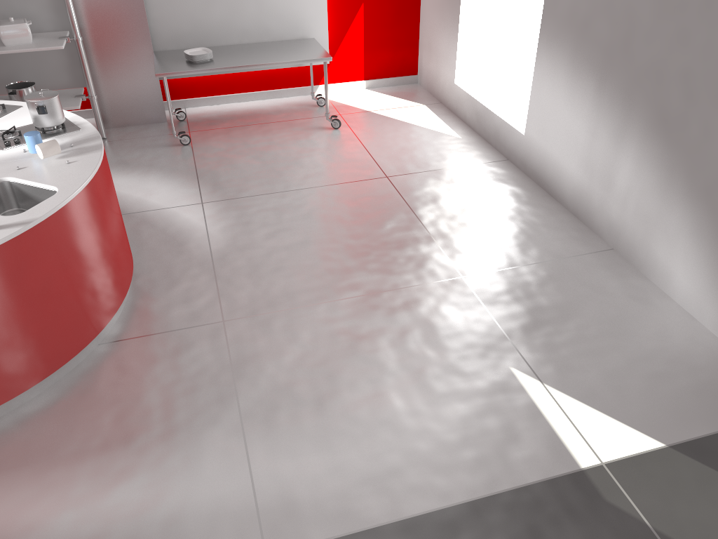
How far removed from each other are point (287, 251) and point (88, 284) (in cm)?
136

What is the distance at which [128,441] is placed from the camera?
9.45 feet

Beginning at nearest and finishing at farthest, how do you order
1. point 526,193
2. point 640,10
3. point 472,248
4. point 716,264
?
point 716,264
point 640,10
point 472,248
point 526,193

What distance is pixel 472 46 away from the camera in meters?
6.01

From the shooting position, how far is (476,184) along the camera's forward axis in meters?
4.99

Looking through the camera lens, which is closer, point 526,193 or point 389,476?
point 389,476

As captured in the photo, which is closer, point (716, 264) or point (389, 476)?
point (389, 476)

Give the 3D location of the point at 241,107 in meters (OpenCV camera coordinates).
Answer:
(-1.23, -1.69, 6.52)

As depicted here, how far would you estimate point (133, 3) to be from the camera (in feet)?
18.2

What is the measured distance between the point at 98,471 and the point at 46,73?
4.36 metres

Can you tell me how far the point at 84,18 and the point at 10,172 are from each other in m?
2.92

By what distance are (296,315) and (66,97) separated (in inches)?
138

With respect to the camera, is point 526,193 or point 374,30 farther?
point 374,30

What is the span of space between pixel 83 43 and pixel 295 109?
204 cm

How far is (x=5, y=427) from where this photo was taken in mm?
2961

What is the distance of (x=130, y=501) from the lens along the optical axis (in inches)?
103

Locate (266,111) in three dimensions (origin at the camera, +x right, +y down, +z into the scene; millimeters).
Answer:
(-957, -1621, 6405)

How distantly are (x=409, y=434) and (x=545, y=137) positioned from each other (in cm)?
284

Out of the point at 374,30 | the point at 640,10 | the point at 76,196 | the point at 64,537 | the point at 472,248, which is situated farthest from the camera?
the point at 374,30

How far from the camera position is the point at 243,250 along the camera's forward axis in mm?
4227

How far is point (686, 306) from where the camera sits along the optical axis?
3.63 metres

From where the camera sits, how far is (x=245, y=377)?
3.21 m

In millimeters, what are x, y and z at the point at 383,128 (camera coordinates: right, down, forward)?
(241, -1366, 6010)
